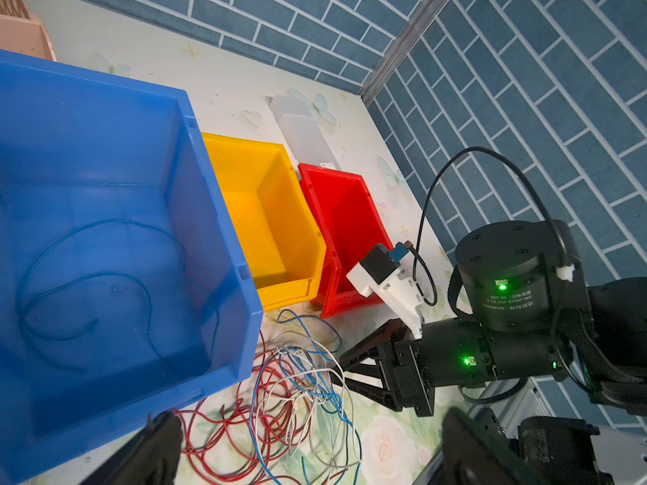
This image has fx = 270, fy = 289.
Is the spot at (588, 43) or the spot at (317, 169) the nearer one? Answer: spot at (317, 169)
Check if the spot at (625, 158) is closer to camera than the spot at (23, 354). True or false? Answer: false
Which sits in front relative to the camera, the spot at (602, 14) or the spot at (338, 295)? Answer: spot at (338, 295)
